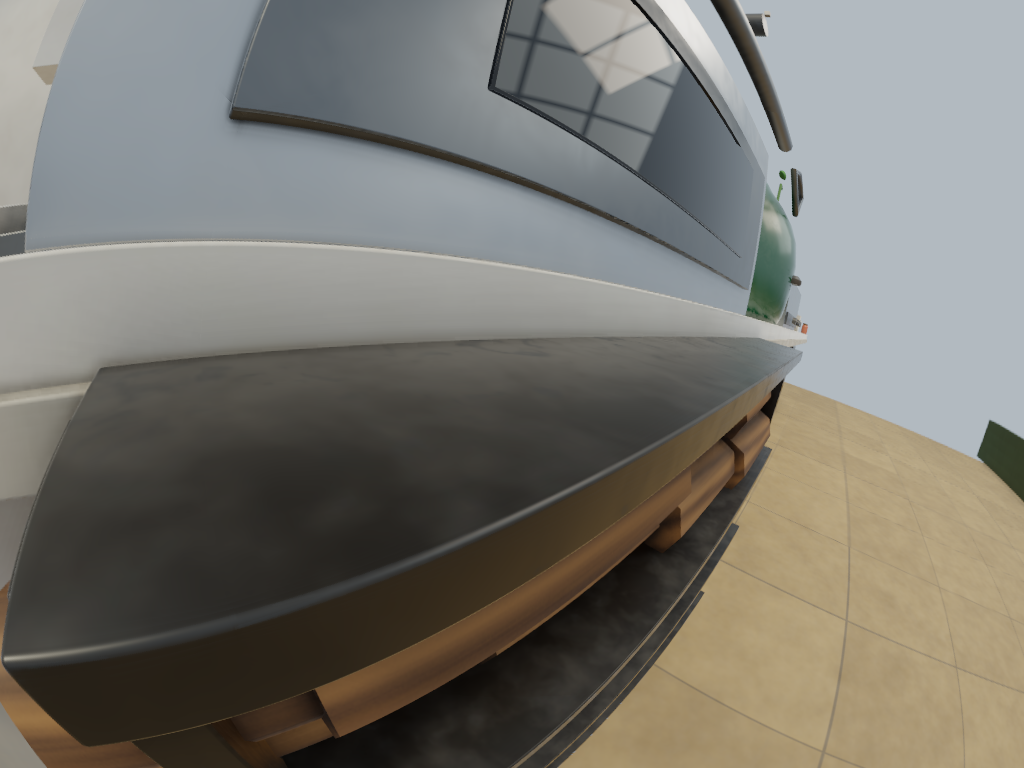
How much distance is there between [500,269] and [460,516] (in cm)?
17.7

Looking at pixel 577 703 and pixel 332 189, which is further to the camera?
pixel 577 703

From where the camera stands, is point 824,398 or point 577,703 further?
point 824,398

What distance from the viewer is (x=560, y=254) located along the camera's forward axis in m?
0.315

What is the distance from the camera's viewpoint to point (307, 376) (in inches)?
4.92

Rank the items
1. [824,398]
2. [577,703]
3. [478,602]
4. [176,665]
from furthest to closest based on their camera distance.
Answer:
1. [824,398]
2. [577,703]
3. [478,602]
4. [176,665]

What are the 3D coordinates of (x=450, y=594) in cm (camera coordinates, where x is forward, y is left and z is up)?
(6.6, 1.1, -3.9)

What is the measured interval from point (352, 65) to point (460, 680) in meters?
0.421

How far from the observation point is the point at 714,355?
0.351 meters

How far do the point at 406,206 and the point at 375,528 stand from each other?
197 mm

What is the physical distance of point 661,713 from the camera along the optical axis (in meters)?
0.703

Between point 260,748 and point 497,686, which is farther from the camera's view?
point 497,686

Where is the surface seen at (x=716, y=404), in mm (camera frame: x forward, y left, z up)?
(175, -99, -10)

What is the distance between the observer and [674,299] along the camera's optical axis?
0.412 meters

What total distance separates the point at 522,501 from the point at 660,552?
479 mm

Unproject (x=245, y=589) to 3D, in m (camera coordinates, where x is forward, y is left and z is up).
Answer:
(0.041, 0.037, -0.028)

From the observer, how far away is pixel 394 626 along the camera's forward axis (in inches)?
2.26

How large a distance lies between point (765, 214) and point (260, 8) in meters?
2.259

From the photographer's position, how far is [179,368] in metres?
0.108

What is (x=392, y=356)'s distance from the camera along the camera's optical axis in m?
0.166

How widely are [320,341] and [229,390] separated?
0.207ft

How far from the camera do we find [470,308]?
0.709ft

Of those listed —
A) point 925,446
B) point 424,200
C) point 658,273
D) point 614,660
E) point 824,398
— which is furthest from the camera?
point 824,398
